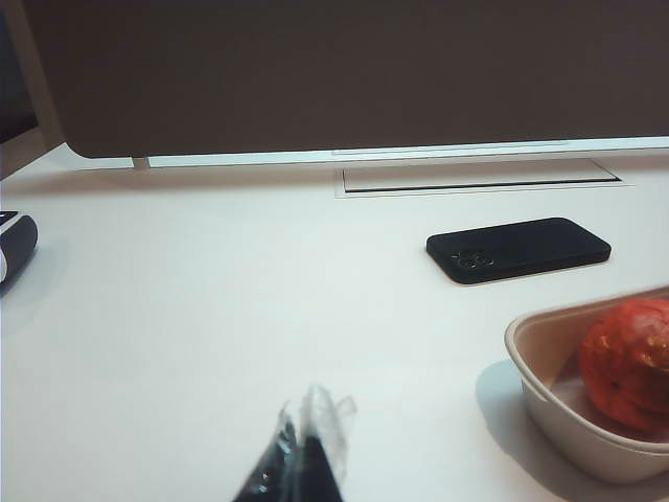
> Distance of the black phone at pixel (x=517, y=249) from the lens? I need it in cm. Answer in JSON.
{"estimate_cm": 46.1}
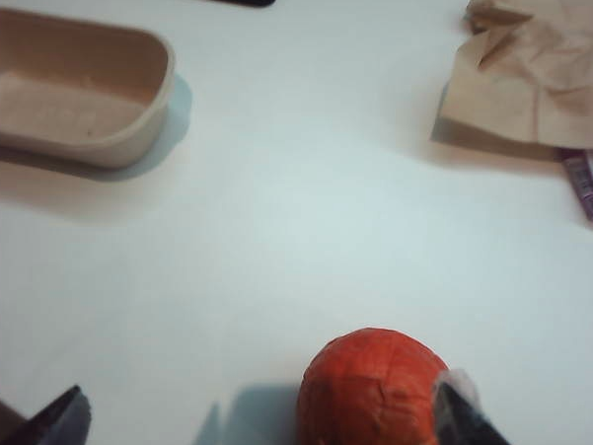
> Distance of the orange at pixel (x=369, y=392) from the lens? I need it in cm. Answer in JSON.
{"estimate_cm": 18.0}
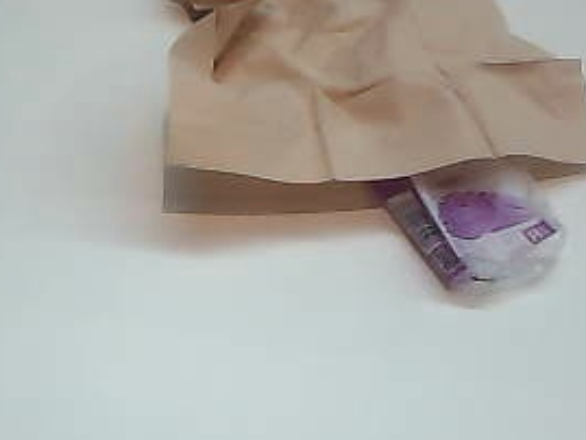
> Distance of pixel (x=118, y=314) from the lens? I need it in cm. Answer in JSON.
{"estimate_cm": 36.4}
